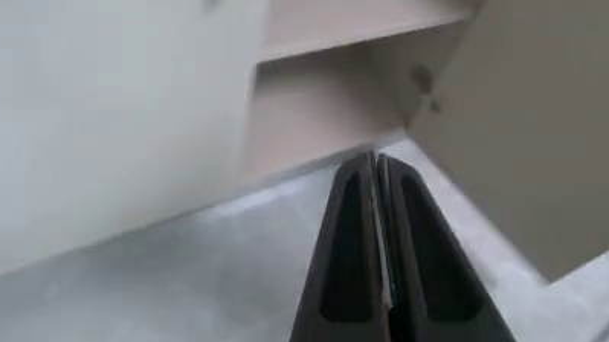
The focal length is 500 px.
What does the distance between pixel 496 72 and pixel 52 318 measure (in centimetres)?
75.0

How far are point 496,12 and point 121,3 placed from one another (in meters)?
0.518

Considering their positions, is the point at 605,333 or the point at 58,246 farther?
the point at 605,333

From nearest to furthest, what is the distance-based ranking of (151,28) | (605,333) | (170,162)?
1. (151,28)
2. (170,162)
3. (605,333)

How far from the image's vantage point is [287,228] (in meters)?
0.911

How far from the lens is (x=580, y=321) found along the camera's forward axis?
0.967 m

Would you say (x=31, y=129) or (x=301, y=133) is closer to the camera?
(x=31, y=129)

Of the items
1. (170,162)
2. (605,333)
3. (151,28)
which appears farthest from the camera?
(605,333)

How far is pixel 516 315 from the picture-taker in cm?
92.9

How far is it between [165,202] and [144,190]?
59 mm

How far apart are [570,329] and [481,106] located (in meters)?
0.514

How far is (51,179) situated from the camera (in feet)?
1.893

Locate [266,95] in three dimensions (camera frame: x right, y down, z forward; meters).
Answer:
(-0.066, -0.132, 0.896)

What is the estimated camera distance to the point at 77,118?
20.17 inches

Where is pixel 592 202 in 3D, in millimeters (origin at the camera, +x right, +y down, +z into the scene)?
(423, 45, 702)

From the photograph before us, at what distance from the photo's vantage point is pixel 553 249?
79.8cm

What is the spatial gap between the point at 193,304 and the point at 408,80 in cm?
53.8

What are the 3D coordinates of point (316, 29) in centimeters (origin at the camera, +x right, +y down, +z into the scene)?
(1.6, -17.8, 64.1)

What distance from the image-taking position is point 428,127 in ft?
2.971

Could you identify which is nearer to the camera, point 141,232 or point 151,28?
point 151,28

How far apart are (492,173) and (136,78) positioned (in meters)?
0.589

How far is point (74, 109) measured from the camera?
501 millimetres

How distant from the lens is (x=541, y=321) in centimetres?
94.3
